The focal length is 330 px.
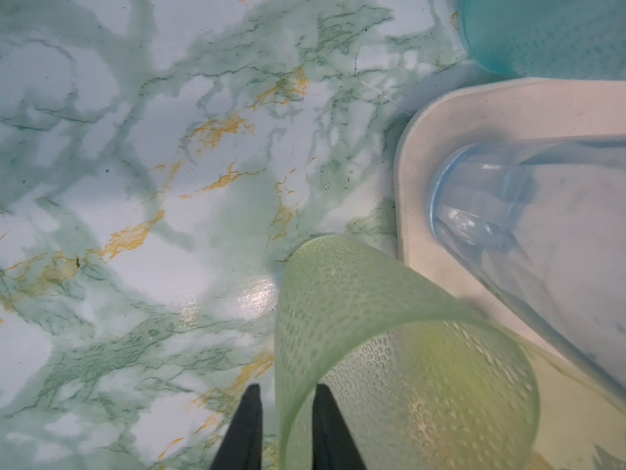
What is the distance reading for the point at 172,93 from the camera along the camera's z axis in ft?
0.48

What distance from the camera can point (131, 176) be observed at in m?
0.15

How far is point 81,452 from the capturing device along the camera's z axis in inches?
7.51

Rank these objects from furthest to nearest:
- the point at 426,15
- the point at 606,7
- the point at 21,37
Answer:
the point at 426,15 → the point at 21,37 → the point at 606,7

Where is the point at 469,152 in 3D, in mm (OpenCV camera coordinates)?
(76, -39, 171)

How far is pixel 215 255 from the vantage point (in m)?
0.17

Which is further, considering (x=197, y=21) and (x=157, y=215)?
(x=157, y=215)

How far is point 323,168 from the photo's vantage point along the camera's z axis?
0.566 feet

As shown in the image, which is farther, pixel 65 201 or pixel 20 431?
pixel 20 431

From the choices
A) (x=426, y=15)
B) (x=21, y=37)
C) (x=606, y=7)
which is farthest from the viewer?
(x=426, y=15)

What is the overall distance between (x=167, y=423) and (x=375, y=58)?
0.720 feet

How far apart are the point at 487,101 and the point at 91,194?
0.666 ft

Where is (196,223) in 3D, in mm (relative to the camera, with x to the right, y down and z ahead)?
(-60, -6, 167)

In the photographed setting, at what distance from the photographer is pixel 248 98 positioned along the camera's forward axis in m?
0.15

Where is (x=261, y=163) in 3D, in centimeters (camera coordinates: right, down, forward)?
(-2.6, -3.4, 16.5)

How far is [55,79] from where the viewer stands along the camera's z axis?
0.440 feet

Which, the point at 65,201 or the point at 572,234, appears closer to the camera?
the point at 572,234

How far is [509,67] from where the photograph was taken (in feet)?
0.51

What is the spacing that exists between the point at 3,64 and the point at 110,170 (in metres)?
0.06

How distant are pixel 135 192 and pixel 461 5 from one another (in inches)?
7.07

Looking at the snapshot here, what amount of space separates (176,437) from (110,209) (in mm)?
133

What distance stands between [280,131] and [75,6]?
0.333 feet

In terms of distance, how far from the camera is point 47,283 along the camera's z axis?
6.27 inches
